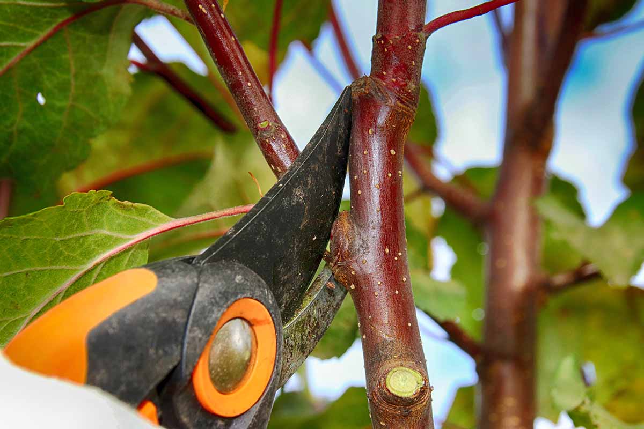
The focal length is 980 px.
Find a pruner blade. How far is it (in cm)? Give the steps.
Pixel: (293, 216)
Endpoints: (263, 278), (350, 89)
Size in pixels = sqrt((350 - 263)**2 + (278 - 89)**2) = 208 px
True size ~ 5.5 cm
Distance = focal length * true size / size in pixels = 980 * 5.5 / 208 = 25.9 cm
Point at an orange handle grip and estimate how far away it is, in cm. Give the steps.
Pixel: (74, 327)
Endpoints: (23, 367), (152, 272)
Size in pixels = sqrt((152 - 23)**2 + (367 - 272)**2) = 160 px
True size ~ 3.8 cm
Distance = focal length * true size / size in pixels = 980 * 3.8 / 160 = 23.3 cm
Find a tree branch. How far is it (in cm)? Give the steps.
Pixel: (180, 86)
Endpoints: (132, 41), (233, 132)
Size in pixels = sqrt((233 - 132)**2 + (132 - 41)**2) = 136 px
True size ~ 5.4 cm
Distance = focal length * true size / size in pixels = 980 * 5.4 / 136 = 38.9 cm
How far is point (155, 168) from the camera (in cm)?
45.4
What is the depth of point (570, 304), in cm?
47.3
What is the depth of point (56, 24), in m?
0.316
